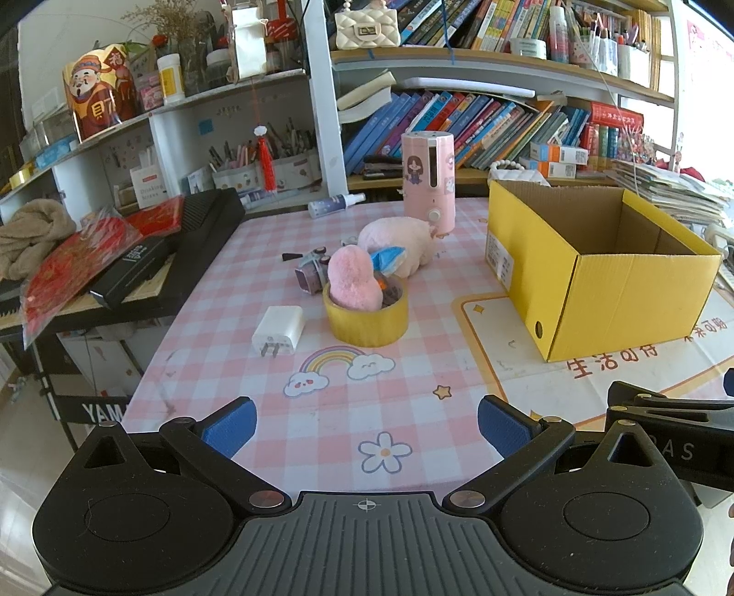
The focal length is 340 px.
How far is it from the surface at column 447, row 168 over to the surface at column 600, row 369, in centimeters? 35.1 cm
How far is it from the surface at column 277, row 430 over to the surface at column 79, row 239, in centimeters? 77.0 cm
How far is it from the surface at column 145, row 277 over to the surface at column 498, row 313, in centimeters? 53.5 cm
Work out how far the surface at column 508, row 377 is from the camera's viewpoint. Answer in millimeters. 291 mm
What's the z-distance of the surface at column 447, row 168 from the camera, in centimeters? 47.0 cm
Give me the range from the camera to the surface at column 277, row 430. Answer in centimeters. 26.9 cm
